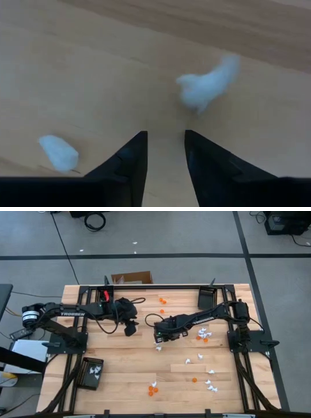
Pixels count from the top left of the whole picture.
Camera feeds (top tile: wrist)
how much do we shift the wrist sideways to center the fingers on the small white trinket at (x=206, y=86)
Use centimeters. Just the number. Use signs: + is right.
2.0
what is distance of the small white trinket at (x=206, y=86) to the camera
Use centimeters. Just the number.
10.0
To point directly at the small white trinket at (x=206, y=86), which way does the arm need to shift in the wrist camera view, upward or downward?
up
